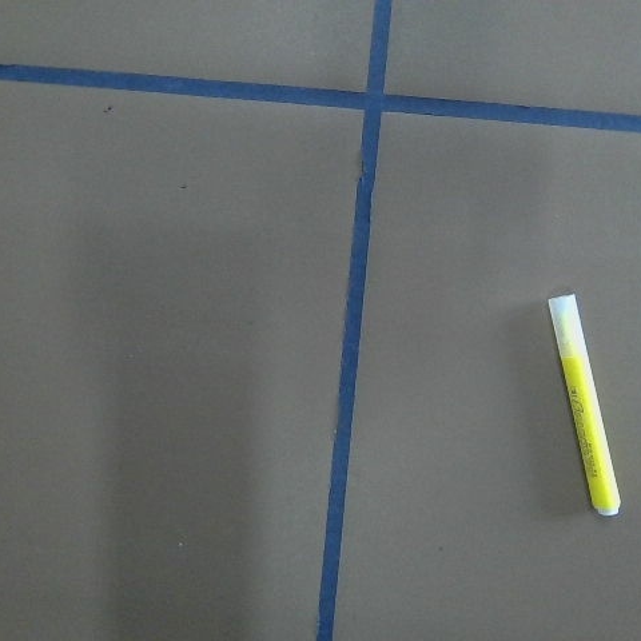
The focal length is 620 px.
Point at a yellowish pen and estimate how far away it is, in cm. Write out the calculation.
Pixel: (565, 307)
Opposite edges: (561, 297), (609, 515)
Span in the image = √((609 - 561)² + (515 - 297)²) = 223 px
Actual span ≈ 13.4 cm
Distance = focal length × actual span / span in the image = 620 × 13.4 / 223 = 37.3 cm
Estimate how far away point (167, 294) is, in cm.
37.5
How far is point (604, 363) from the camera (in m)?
0.37
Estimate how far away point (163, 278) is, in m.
0.38
